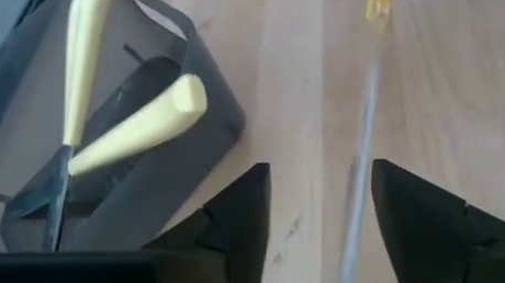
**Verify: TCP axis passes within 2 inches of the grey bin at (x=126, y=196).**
no

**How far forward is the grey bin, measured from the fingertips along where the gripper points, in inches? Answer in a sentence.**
The forward offset of the grey bin from the gripper's fingertips along the gripper's axis is 2.1 inches.

